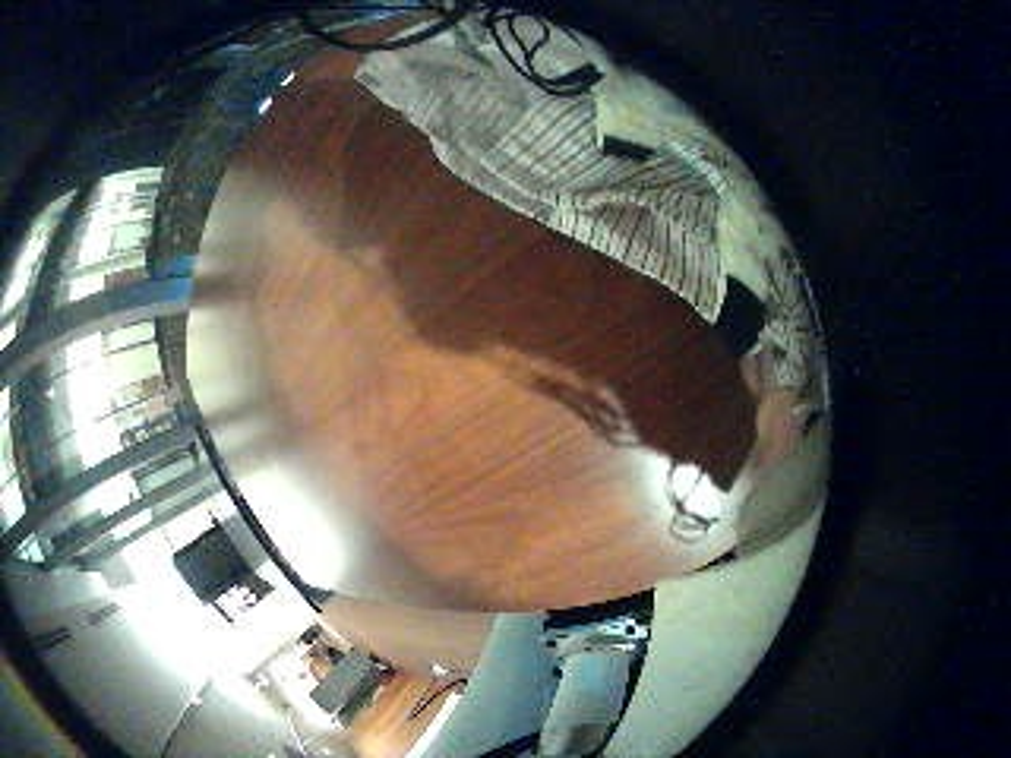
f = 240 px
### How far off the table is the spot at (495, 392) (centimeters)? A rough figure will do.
0

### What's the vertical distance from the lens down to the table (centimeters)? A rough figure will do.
11

